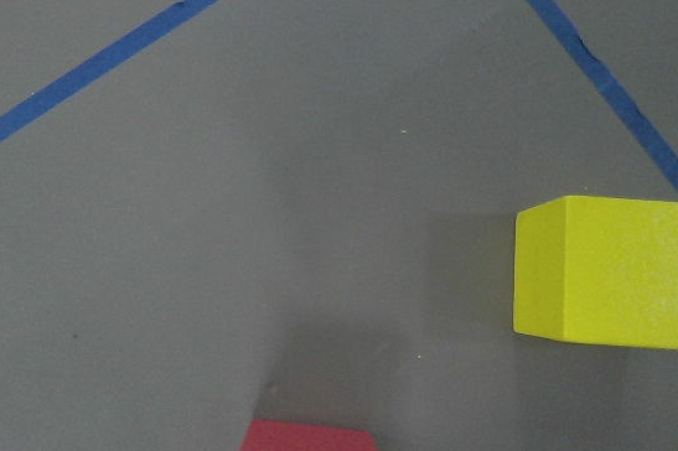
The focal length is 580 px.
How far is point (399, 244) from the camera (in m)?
0.25
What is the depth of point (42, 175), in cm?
25.5
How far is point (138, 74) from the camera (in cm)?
26.0
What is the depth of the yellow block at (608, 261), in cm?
19.6
